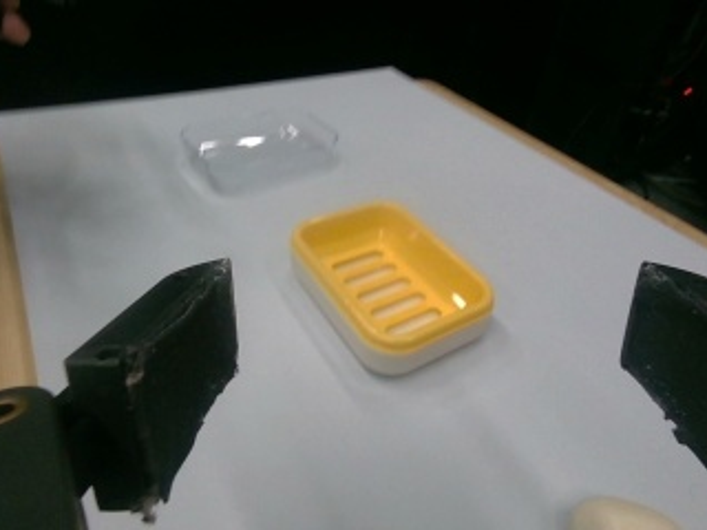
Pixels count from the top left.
- farther object (the dish seen at (394, 279) | pixel (407, 82)): pixel (407, 82)
- measured depth of pixel (396, 60) (cm): 121.5
- camera-to-pixel (162, 102) distance (cm): 56.8
- camera range to pixel (343, 78) (cm): 68.0
- pixel (272, 327) depth (from camera) (cm): 31.1
- measured depth of pixel (674, 58) (cm): 143.8
- pixel (624, 285) distance from lens (cm): 36.3
- distance the dish seen at (394, 279) to pixel (674, 58) (cm): 161.4
